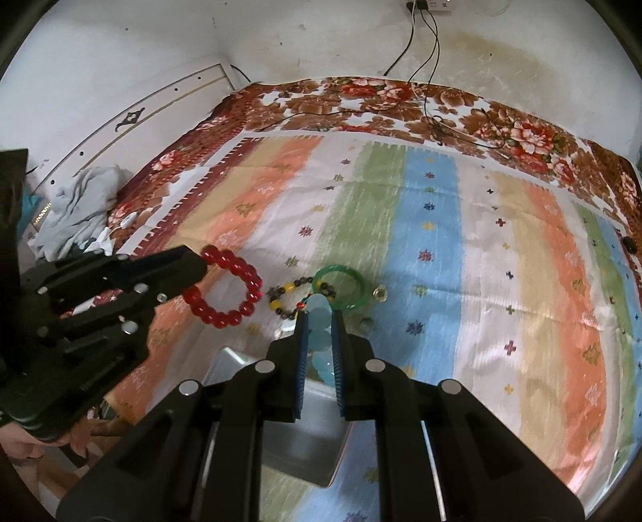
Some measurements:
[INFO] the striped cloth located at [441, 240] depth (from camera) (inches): 14
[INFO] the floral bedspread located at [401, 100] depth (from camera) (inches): 29
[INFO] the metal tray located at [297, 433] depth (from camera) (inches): 8
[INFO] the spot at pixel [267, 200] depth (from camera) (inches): 18
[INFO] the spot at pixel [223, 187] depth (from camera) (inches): 20
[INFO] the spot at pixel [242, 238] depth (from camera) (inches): 16
